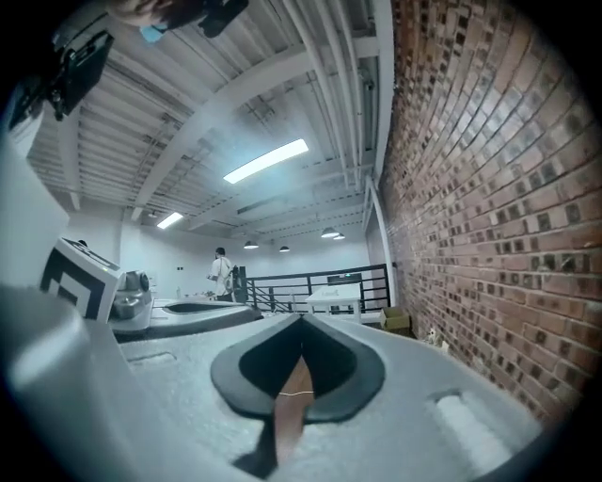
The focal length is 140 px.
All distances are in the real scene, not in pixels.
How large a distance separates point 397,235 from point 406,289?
0.765 metres

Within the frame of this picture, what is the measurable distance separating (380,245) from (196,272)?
5.791 m

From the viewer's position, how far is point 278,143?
76.12 inches

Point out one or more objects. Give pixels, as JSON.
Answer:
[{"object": "person", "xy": [223, 274]}]

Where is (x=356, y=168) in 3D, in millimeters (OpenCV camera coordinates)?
(880, -1188, 2058)

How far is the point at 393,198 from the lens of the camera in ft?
5.504

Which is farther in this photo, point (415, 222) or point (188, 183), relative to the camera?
point (188, 183)

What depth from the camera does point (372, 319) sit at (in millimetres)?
2077

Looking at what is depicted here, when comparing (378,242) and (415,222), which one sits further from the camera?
(378,242)

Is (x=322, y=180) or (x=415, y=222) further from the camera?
(x=322, y=180)

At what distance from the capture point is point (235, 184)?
282.2 centimetres

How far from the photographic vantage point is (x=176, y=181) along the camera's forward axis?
2154 mm

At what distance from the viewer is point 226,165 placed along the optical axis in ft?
7.085

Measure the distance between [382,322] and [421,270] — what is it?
1.053 m

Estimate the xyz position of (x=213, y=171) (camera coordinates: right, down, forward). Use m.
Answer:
(-1.636, -1.304, 2.245)

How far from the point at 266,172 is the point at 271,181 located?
10.99 inches

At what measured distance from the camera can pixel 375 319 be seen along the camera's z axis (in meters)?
2.056

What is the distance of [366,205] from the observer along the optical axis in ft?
11.969
